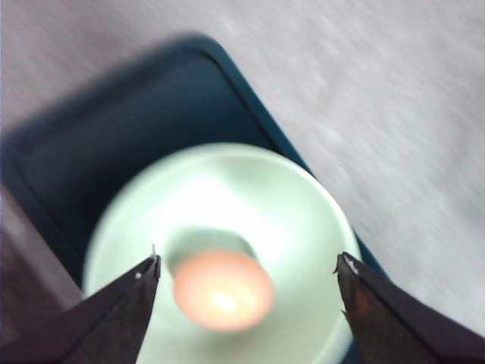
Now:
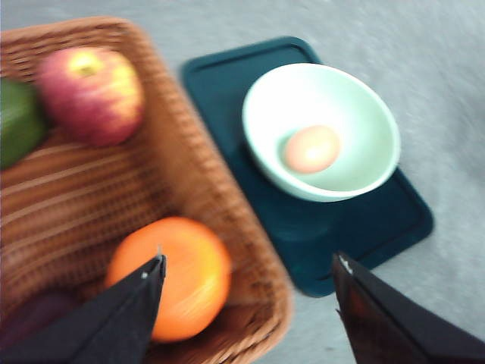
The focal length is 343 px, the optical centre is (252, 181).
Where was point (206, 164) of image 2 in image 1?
out of view
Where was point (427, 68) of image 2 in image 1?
[418, 36]
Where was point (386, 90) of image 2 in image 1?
[352, 98]
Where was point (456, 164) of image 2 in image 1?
[449, 208]
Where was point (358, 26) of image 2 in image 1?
out of view
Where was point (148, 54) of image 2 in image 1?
out of view
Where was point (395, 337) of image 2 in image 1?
on the gripper
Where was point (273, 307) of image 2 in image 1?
out of view
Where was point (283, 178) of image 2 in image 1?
out of view
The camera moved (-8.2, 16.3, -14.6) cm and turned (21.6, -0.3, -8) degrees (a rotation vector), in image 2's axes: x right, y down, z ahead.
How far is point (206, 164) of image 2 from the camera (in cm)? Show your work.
Match in image 1: out of view, so can't triangulate
Depth ≈ 25.8 cm
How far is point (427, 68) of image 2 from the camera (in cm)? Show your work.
Match in image 1: (418, 36)
Lens distortion: small
Without the rotation = (418, 36) rotated by (-21.6, 0.3, 8) degrees = (418, 195)
Parallax in y = 195 − 68 = 127 px
Pixels from centre = 195 − 181 = 14 px
Depth = (focal length × move down − pixels from centre × move ahead) ÷ parallax = (343 × 16.3 − 14 × (-14.6)) ÷ 127 = (5590.9 − (-204.4)) ÷ 127 = 5795.3 ÷ 127 = 45.6 cm
